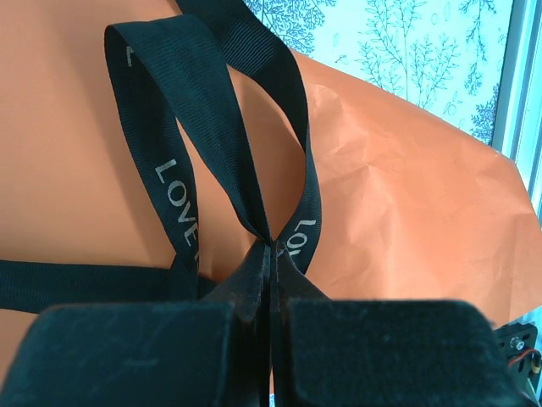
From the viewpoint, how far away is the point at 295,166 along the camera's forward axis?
0.20 m

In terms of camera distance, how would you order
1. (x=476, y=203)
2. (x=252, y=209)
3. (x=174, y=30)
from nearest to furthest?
(x=174, y=30)
(x=252, y=209)
(x=476, y=203)

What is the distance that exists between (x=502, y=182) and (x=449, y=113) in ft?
0.20

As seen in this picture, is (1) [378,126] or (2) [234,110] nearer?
(2) [234,110]

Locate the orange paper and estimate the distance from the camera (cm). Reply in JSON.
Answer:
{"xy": [406, 220], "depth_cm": 18.6}

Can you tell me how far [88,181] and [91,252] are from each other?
3.9 centimetres

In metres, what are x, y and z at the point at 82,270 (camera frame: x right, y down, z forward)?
(-0.097, 0.035, 0.173)

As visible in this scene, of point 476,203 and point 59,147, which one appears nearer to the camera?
point 59,147

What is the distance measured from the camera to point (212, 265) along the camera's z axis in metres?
0.19

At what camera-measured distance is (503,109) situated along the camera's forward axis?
25.5cm

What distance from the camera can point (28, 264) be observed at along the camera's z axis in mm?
165

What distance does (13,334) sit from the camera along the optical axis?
17.4 centimetres

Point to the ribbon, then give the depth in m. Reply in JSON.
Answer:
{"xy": [213, 140], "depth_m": 0.117}

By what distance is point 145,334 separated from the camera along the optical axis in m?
0.03

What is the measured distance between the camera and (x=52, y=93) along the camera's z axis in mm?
155

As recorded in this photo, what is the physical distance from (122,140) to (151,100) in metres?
0.04

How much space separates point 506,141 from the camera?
0.868 ft

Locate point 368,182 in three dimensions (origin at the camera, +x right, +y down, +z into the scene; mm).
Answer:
(54, -11, 176)

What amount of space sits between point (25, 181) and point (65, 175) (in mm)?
17
